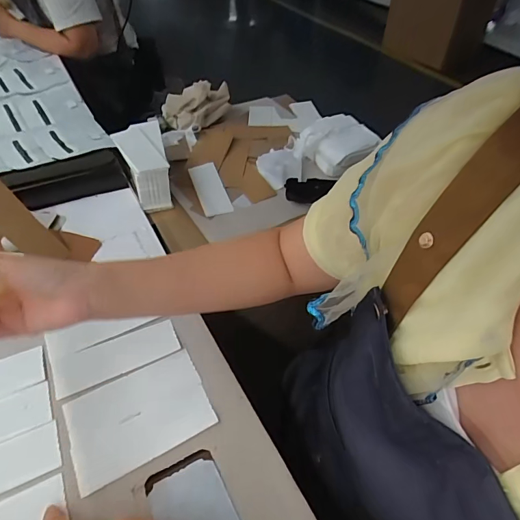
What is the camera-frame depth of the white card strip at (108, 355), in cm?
48.1
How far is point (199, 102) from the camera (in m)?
0.86
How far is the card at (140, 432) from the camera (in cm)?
44.0
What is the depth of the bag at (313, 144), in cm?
78.5
